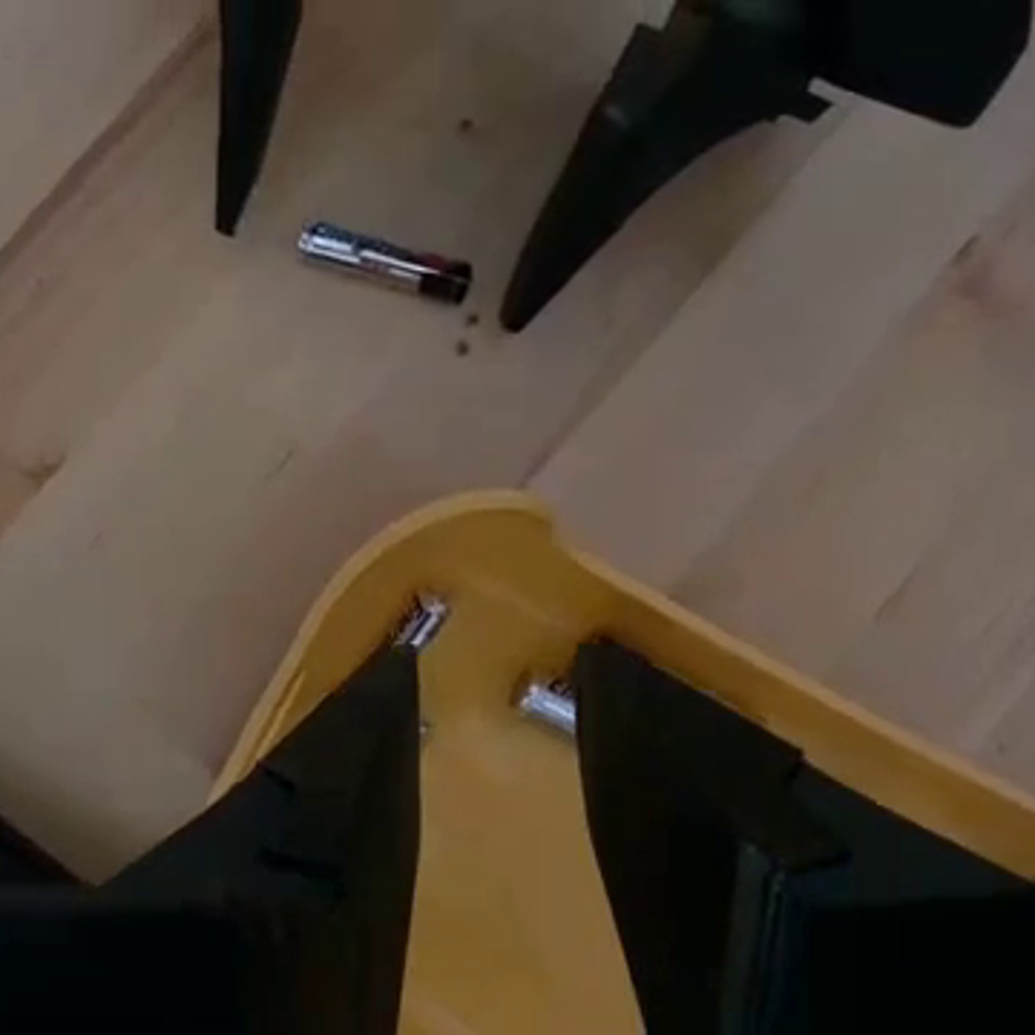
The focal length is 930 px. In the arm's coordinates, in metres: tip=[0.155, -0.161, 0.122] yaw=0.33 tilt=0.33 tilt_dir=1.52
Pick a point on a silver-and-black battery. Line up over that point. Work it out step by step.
Silver-and-black battery: pixel (380, 260)
Spot straight below the gripper: (382, 584)
Offset right in the image ≈ 0.001 m
Offset up in the image ≈ 0.080 m
Image right, in the arm's axes = (cos(yaw), sin(yaw)) = (cos(0.33), sin(0.33)) = (0.946, 0.324)
Image up, in the arm's axes = (-sin(yaw), cos(yaw)) = (-0.324, 0.946)
Move = offset right * image right + offset up * image up = 0.001 * (0.946, 0.324) + 0.080 * (-0.324, 0.946) = (-0.025, 0.076) m
Target = tip + move = (0.155, -0.161) + (-0.025, 0.076) = (0.130, -0.085) m
Length of the move = sqrt((-0.025)^2 + 0.076^2) = 0.080 m
Lined up to begin with (within 0.02 m)? 0.080 >= 0.02, so no
